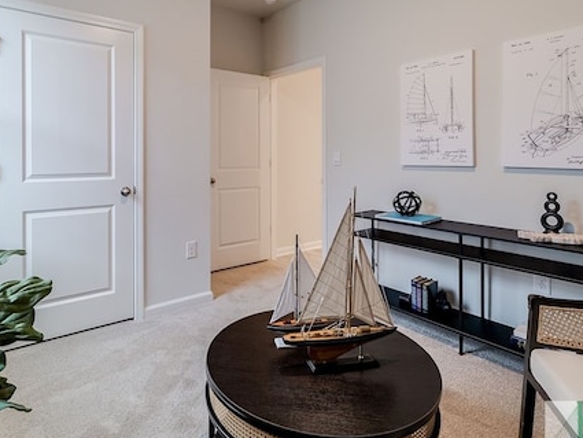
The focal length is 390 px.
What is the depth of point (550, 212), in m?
2.138
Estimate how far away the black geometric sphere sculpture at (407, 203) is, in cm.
277.1
